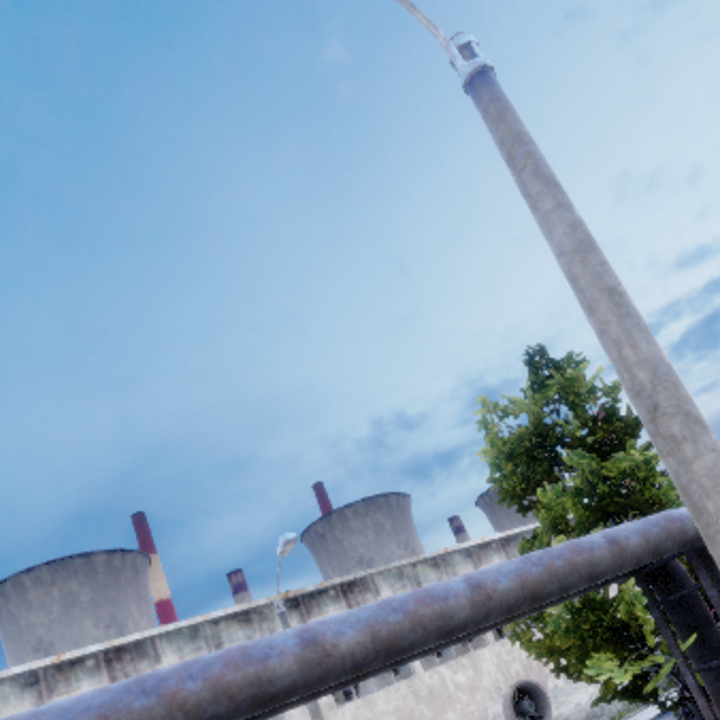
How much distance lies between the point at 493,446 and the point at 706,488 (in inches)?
327

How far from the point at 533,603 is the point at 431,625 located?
143cm

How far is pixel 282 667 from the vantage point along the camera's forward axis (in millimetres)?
5274

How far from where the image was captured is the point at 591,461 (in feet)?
35.6

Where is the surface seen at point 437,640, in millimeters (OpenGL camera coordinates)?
(749, -2700, -6133)

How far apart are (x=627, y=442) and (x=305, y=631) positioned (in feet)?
24.1

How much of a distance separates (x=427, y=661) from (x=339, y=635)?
45.1m

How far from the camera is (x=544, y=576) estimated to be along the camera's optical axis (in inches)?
272

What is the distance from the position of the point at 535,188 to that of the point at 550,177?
0.14m

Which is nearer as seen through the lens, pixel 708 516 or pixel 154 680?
pixel 708 516

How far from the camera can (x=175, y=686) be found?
16.1 ft

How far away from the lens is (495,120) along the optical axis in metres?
5.54

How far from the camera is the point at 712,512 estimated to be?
3896mm

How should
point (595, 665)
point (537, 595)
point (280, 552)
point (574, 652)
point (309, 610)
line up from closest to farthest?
point (537, 595)
point (595, 665)
point (574, 652)
point (280, 552)
point (309, 610)

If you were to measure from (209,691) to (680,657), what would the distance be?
22.7 feet

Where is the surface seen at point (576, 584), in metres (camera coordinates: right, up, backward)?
(2.45, -2.56, -7.17)

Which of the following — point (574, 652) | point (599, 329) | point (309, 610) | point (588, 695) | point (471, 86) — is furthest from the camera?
point (588, 695)

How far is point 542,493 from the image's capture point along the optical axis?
11.8 metres

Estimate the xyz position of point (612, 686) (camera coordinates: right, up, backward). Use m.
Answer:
(4.30, -5.58, -10.45)

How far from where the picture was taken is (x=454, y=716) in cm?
2550

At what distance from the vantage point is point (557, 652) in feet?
36.4

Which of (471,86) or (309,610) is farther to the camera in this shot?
(309,610)

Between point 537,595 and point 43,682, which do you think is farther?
point 43,682
